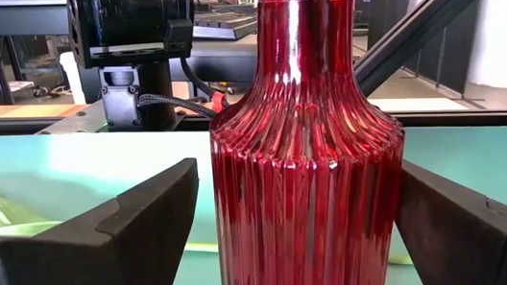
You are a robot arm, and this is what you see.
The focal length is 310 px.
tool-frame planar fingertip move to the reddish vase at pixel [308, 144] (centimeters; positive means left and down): +0, -2
